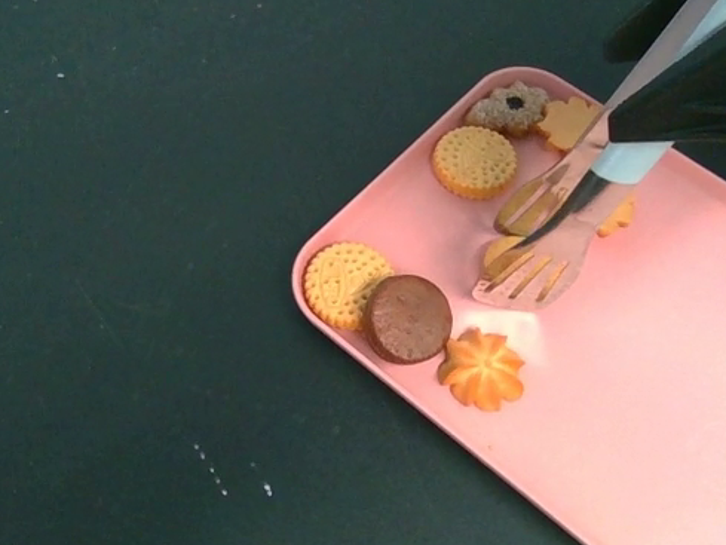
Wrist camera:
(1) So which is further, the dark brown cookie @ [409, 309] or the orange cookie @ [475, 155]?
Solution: orange cookie
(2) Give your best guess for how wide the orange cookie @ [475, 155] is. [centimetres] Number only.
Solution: 4.7
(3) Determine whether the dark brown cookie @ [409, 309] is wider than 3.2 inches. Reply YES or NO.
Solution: NO.
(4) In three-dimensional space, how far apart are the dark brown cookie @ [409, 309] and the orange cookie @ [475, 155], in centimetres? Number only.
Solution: 11.4
